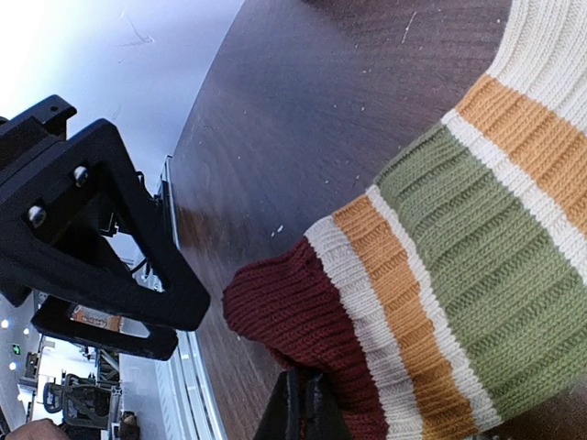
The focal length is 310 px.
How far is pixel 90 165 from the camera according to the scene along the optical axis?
8.7 cm

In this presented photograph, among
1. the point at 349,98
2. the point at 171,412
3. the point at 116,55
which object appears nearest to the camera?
the point at 349,98

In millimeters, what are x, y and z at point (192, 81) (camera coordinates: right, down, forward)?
(-218, -282, 574)

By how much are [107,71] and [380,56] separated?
23.34 inches

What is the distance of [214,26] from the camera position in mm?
533

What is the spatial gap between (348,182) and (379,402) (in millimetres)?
84

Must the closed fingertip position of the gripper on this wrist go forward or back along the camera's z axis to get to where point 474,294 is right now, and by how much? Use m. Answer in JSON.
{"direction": "back", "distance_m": 0.028}

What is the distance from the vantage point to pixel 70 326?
0.117m

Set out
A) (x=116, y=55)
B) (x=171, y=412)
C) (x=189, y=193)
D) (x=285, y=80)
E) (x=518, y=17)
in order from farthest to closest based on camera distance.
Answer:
1. (x=116, y=55)
2. (x=189, y=193)
3. (x=171, y=412)
4. (x=285, y=80)
5. (x=518, y=17)

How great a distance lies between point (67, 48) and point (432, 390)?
2.341 feet

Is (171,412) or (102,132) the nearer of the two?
(102,132)

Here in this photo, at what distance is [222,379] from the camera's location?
0.177m

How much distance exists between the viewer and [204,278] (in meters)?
0.243

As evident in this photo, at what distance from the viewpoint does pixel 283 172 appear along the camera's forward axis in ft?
0.568

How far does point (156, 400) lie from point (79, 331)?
234 millimetres

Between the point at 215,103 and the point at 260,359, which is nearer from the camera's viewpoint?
the point at 260,359

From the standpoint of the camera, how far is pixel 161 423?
0.260 metres

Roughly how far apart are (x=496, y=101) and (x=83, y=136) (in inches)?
5.08

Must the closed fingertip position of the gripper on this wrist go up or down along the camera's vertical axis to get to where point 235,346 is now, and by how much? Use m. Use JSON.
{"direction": "down", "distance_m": 0.022}

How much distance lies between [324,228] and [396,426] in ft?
0.228

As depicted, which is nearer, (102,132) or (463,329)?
(463,329)

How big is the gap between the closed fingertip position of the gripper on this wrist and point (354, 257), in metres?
0.046

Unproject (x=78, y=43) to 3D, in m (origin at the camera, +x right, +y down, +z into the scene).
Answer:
(-0.428, -0.340, 0.434)

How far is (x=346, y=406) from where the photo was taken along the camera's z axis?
0.083m

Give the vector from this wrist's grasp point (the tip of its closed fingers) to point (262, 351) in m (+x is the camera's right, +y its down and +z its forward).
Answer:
(-0.019, 0.013, 0.055)

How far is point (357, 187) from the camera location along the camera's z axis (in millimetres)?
121

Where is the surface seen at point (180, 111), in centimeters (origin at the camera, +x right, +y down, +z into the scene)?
(-24.7, -22.4, 59.5)
